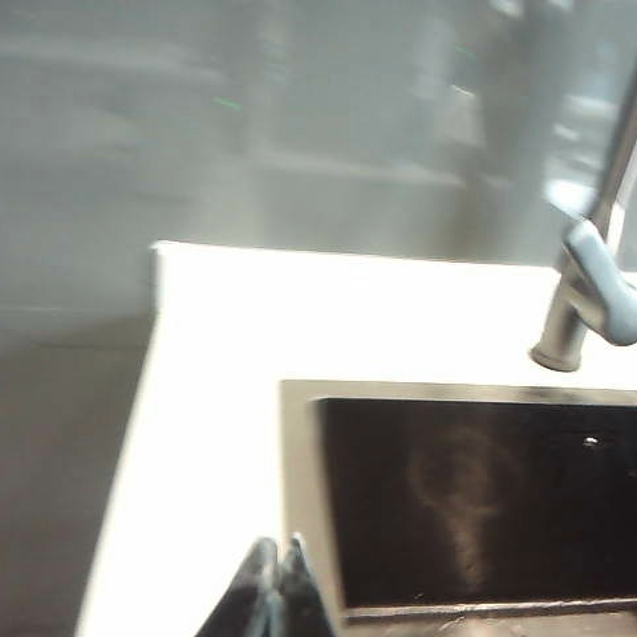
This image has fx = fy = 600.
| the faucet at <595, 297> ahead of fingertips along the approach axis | 31.6cm |
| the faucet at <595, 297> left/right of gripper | right |
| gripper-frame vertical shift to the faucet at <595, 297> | 11.3cm down |
